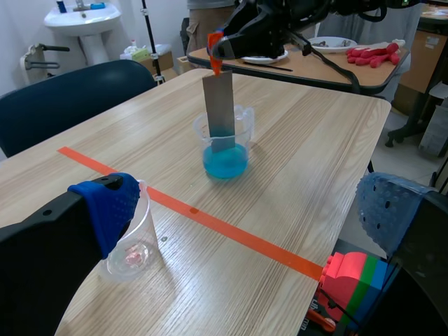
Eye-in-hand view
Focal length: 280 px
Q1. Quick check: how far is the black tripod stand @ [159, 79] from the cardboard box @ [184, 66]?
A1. About 0.259 m.

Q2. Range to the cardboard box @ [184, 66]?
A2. 2.052 m from the camera.

